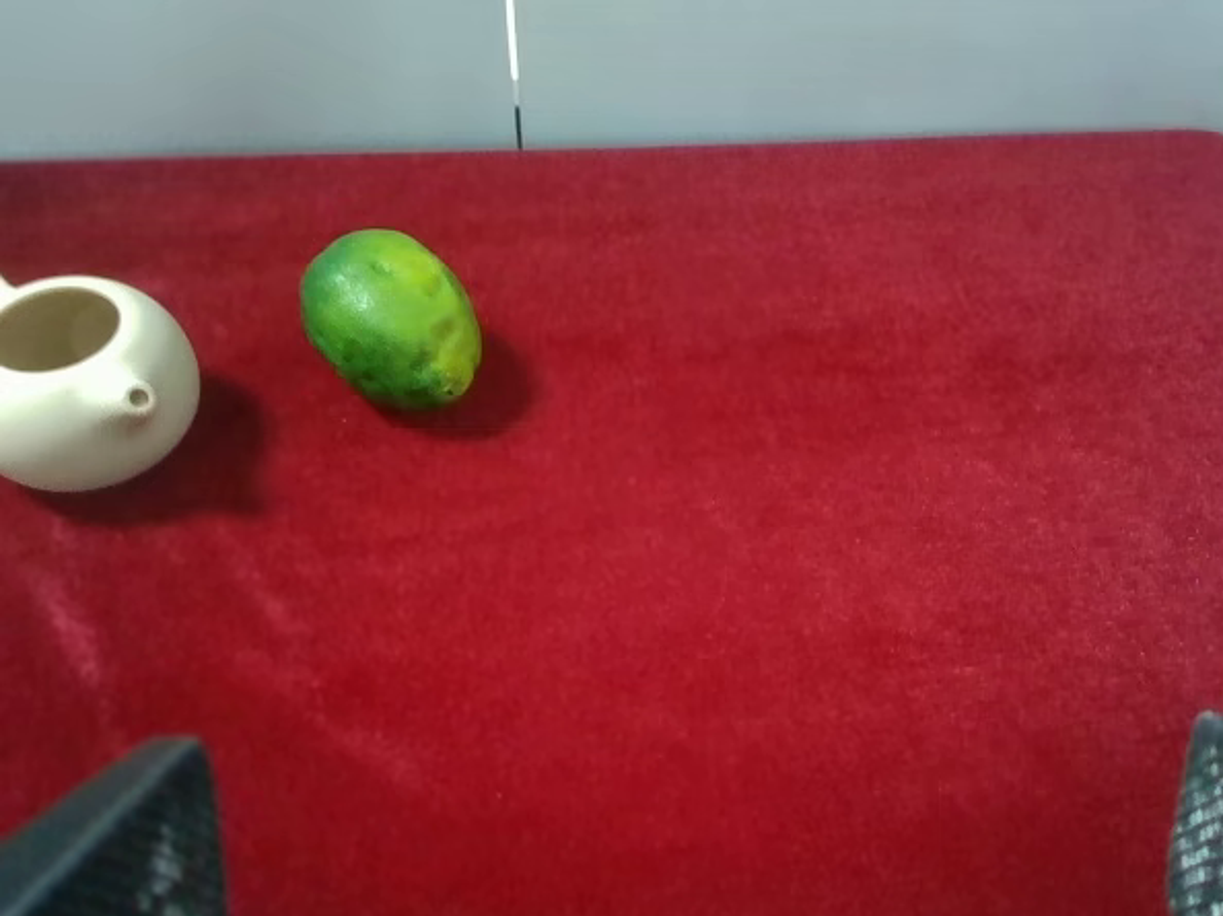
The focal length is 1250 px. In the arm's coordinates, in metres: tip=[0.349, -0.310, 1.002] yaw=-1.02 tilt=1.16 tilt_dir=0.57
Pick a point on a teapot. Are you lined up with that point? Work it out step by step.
Teapot: pixel (83, 383)
Spot straight below the gripper: below the image
Gap right in the image ≈ -0.206 m
Gap up in the image ≈ 0.282 m
Image right, in the arm's axes = (cos(yaw), sin(yaw)) = (cos(-1.02), sin(-1.02)) = (0.523, -0.852)
Image up, in the arm's axes = (-sin(yaw), cos(yaw)) = (0.852, 0.523)
Move = gap right × image right + gap up × image up = -0.206 × (0.523, -0.852) + 0.282 × (0.852, 0.523) = (0.133, 0.323) m
Target = tip + move = (0.349, -0.310) + (0.133, 0.323) = (0.482, 0.013) m
Length of the move = √(0.133² + 0.323²) = 0.349 m
Lined up (within 0.02 m)? 0.349 ≥ 0.02, so no
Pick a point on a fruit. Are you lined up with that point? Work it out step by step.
Fruit: pixel (388, 318)
Spot straight below the gripper: below the image
Gap right in the image ≈ -0.106 m
Gap up in the image ≈ 0.330 m
Image right, in the arm's axes = (cos(yaw), sin(yaw)) = (cos(-1.02), sin(-1.02)) = (0.523, -0.852)
Image up, in the arm's axes = (-sin(yaw), cos(yaw)) = (0.852, 0.523)
Move = gap right × image right + gap up × image up = -0.106 × (0.523, -0.852) + 0.330 × (0.852, 0.523) = (0.226, 0.263) m
Target = tip + move = (0.349, -0.310) + (0.226, 0.263) = (0.575, -0.047) m
Length of the move = √(0.226² + 0.263²) = 0.347 m
Lined up (within 0.02 m)? 0.347 ≥ 0.02, so no
